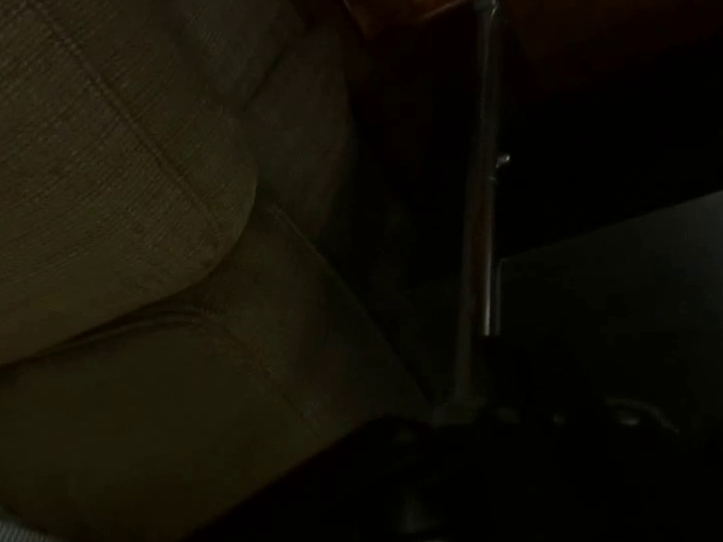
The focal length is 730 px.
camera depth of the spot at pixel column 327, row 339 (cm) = 60.8
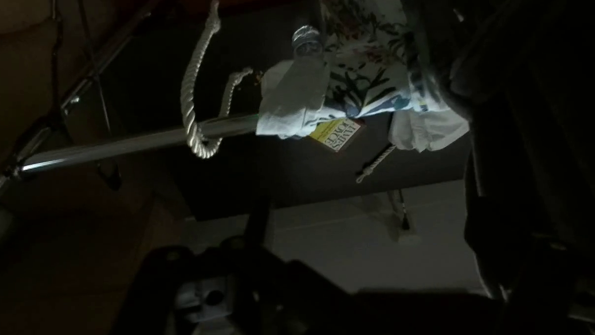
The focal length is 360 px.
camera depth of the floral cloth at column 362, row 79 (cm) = 38.3
